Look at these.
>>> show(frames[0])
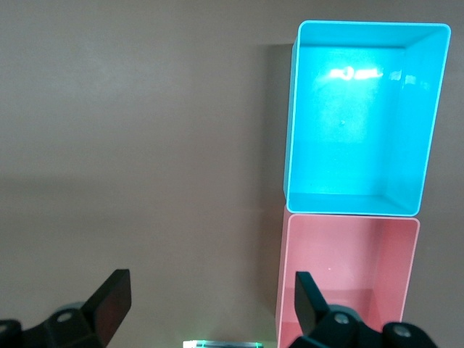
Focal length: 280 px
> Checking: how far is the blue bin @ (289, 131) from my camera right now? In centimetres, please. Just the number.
51.7
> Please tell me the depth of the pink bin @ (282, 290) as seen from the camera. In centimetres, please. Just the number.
56.5
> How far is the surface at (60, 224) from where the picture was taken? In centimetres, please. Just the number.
62.5
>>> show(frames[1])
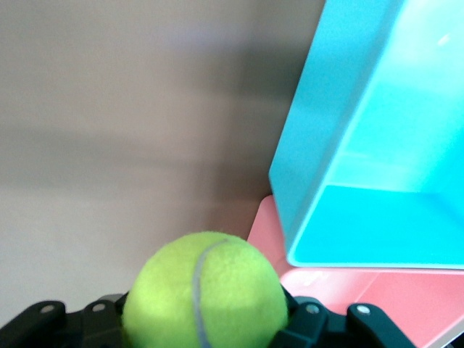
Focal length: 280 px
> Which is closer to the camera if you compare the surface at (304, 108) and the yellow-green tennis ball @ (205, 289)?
yellow-green tennis ball @ (205, 289)
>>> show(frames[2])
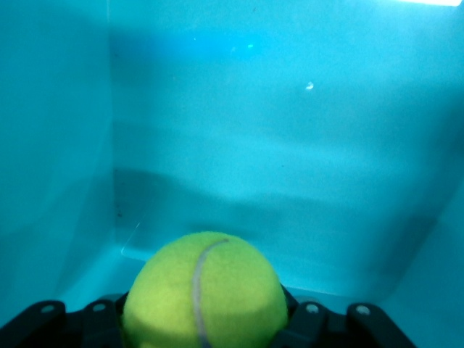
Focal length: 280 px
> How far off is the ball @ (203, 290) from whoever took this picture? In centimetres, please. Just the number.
9.7
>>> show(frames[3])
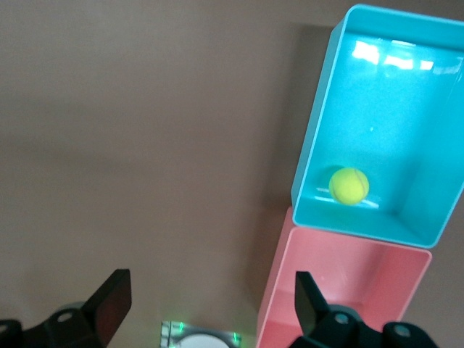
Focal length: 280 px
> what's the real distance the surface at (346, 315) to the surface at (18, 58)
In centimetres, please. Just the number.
63.0
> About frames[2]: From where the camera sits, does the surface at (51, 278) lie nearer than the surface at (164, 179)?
yes
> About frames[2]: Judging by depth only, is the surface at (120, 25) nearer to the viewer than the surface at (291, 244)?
yes
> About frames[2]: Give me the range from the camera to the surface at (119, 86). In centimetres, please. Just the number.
16.5
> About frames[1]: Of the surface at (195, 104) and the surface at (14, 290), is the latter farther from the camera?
yes
